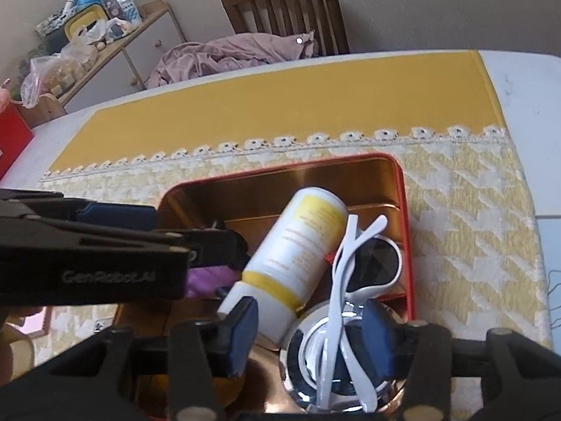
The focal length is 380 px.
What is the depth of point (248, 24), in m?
1.141
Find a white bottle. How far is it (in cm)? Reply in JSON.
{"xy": [283, 271], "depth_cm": 22.7}
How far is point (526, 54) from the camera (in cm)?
40.3
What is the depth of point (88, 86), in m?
0.817
